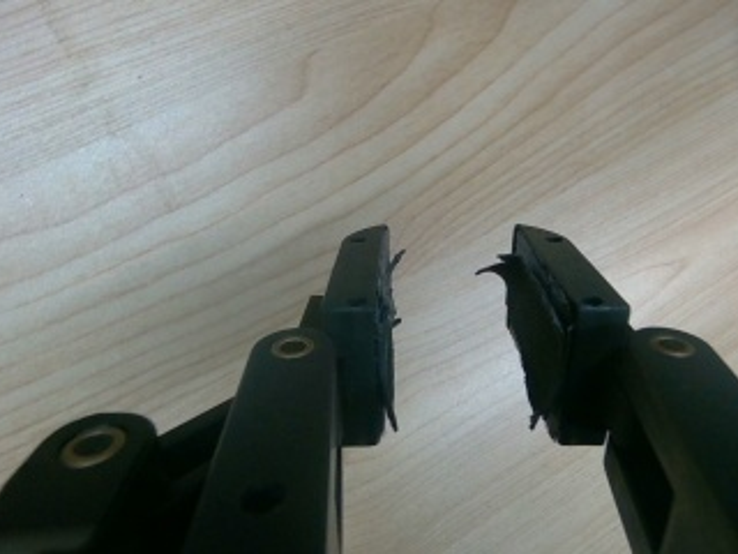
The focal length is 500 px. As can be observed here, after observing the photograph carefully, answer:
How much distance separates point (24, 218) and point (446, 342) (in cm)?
14.1

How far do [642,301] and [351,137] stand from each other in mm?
128

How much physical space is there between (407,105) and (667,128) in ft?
0.356

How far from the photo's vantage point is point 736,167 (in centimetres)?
19.6

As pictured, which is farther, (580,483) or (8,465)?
(580,483)

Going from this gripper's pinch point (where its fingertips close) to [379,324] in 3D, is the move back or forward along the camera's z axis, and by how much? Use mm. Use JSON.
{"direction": "back", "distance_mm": 24}

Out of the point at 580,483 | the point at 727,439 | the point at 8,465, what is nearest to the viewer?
the point at 727,439

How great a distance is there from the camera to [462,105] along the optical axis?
183 mm

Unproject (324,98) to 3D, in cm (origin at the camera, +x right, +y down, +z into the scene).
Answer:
(-1.5, -6.3, 17.8)

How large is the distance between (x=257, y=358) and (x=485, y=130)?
0.463 feet

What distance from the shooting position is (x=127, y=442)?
0.204ft

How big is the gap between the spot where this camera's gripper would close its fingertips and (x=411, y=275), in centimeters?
7.1

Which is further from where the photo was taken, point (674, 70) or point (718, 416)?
point (674, 70)

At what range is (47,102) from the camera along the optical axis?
16.7 cm

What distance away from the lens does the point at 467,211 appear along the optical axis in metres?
0.181

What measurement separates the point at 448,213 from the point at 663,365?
0.392 ft

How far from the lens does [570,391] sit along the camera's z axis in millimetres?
79

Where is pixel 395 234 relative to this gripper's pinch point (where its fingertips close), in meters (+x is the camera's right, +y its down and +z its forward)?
(-0.005, -0.011, 0.071)

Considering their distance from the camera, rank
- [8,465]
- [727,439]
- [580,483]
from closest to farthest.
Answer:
[727,439], [8,465], [580,483]

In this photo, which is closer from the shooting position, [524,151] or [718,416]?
[718,416]

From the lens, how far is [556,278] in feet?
0.276

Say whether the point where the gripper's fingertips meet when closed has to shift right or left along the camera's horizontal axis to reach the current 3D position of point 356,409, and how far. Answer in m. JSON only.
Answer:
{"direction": "left", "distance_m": 0.017}

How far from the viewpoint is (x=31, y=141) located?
16.6cm

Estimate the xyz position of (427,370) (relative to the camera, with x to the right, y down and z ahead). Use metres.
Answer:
(0.021, 0.033, 0.176)

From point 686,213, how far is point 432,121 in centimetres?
11.1

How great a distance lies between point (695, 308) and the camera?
0.624 ft

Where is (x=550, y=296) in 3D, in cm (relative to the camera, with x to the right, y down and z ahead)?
(3.2, 0.3, 8.6)
